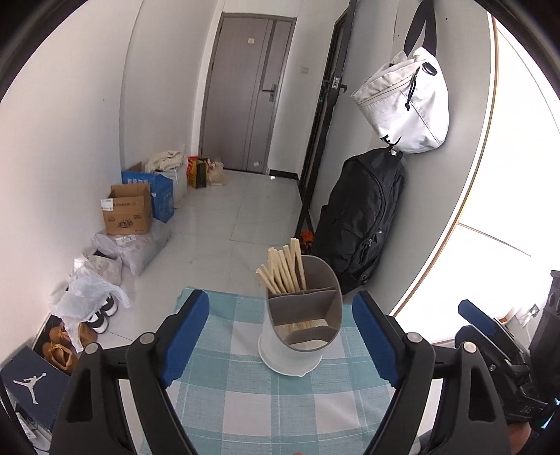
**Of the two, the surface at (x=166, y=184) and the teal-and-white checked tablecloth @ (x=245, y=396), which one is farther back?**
The surface at (x=166, y=184).

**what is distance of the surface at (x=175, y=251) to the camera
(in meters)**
1.101 m.

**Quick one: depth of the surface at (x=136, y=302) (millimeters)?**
766 mm.

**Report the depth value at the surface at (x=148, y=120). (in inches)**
45.3 in.

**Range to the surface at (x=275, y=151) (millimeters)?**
2330 mm.

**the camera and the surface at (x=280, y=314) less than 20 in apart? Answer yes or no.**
Yes.

